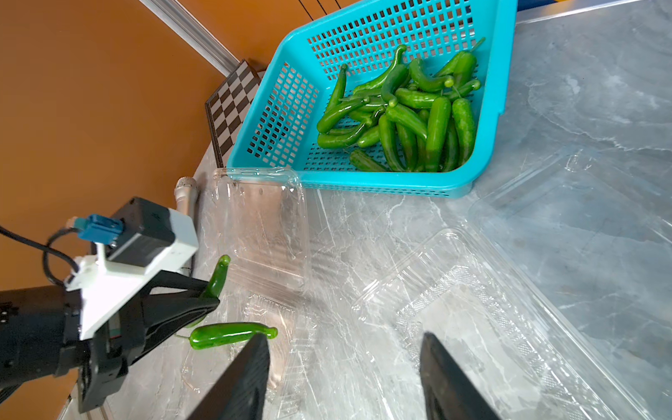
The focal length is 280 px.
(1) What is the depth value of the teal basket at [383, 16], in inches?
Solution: approximately 14.7 inches
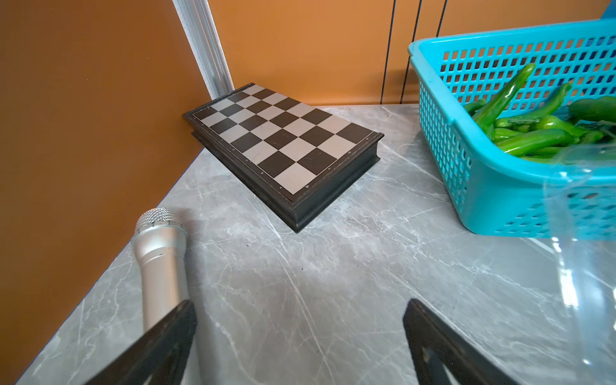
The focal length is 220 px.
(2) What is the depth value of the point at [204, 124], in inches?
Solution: approximately 13.6 inches
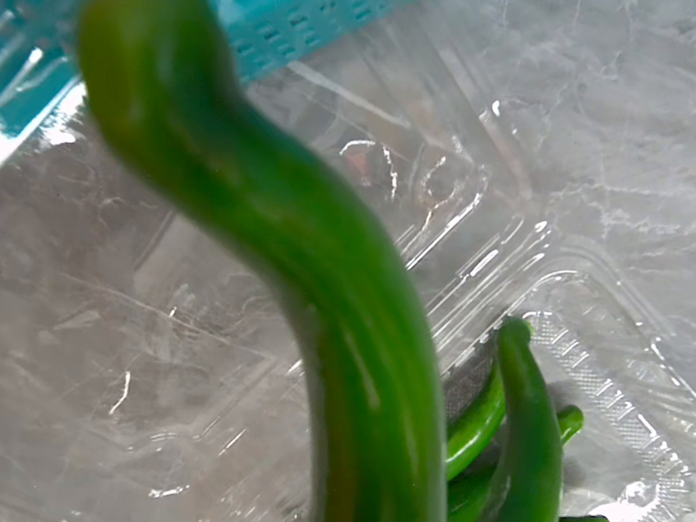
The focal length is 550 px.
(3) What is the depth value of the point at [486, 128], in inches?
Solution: approximately 9.0 inches
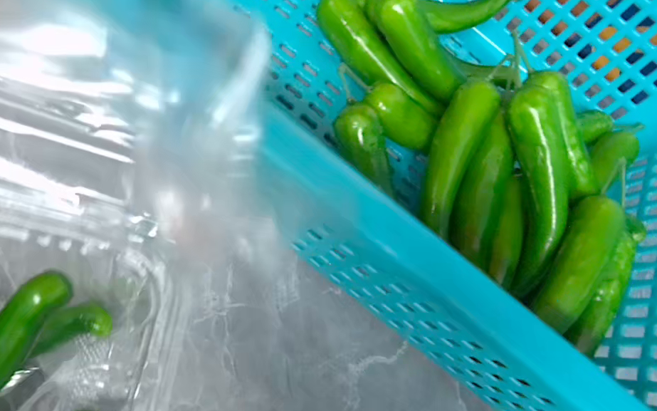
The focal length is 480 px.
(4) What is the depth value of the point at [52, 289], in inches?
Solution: approximately 5.8 inches
